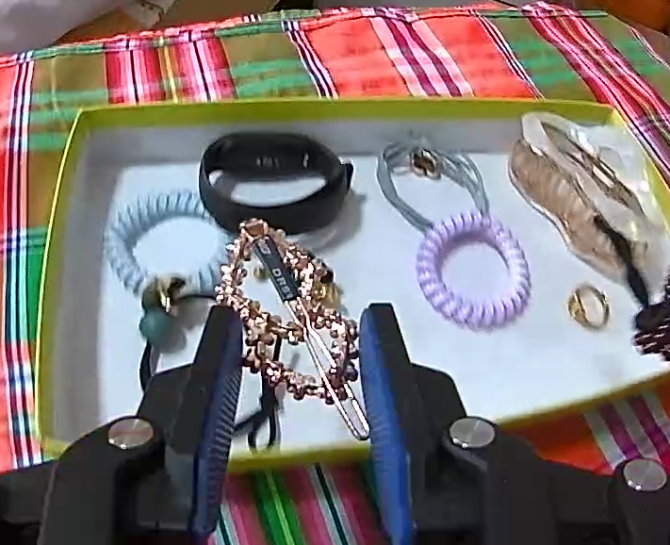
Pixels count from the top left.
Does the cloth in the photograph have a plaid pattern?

Yes, the cloth has a plaid pattern.

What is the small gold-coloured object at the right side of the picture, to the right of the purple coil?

A gold-coloured ring.

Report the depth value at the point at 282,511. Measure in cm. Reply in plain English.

The distance between the lens and the point at 282,511 is 18.4 cm.

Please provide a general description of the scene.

A shallow container with a yellow-green rim and a white interior holds assorted accessories, including coiled hair ties, a black wristband, a ring and hair clips. It rests on a multicoloured plaid cloth. Two gripper jaws with blue inner pads extend into the view from the bottom.

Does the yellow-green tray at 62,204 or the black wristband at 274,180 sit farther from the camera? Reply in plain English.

In terms of distance to the camera, between the yellow-green tray at 62,204 and the black wristband at 274,180 the larger belongs to the black wristband.

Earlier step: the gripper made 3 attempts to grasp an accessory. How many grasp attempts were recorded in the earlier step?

The earlier step recorded 3 attempts.

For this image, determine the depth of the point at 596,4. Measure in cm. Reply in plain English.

Seen from the camera, the point at 596,4 lies at a depth of 97.9 cm.

